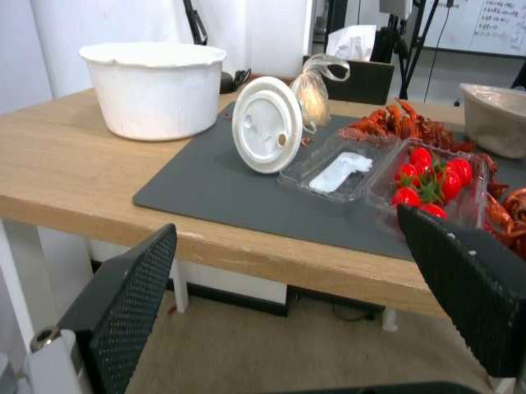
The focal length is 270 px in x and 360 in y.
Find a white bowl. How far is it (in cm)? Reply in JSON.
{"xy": [156, 88], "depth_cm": 37.5}
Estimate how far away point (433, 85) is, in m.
2.57
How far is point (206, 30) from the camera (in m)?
0.82
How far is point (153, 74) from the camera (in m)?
0.36
